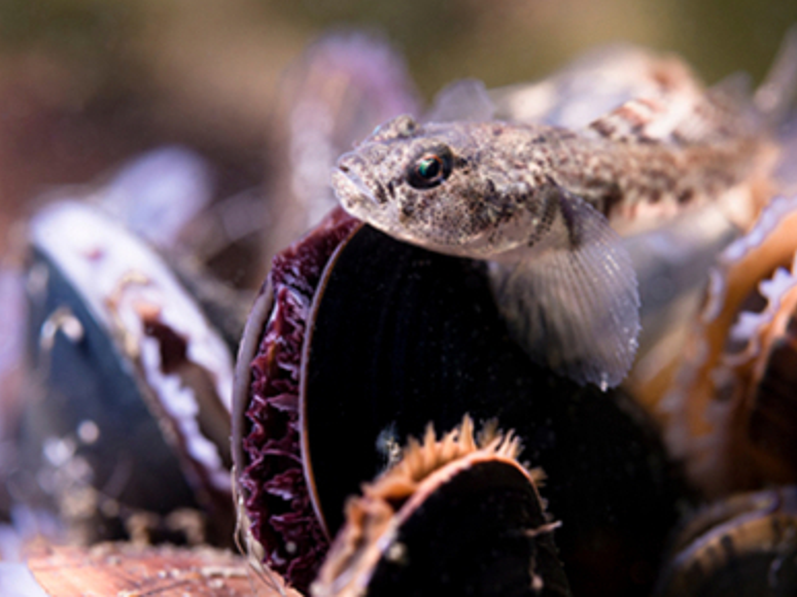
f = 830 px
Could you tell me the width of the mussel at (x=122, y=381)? ~2.9 cm.
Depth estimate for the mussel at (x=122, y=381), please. ~10.9 cm.
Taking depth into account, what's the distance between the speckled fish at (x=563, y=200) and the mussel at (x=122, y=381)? ~6.0 cm.
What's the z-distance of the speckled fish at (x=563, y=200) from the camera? ~9.3 cm.
